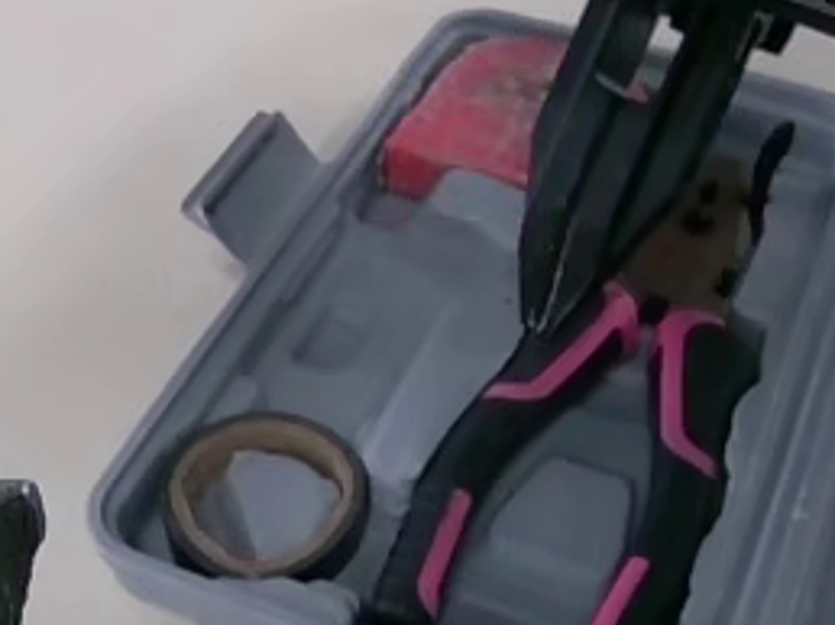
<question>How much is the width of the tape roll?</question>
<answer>About 4.1 centimeters.</answer>
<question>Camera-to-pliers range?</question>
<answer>About 28.7 centimeters.</answer>
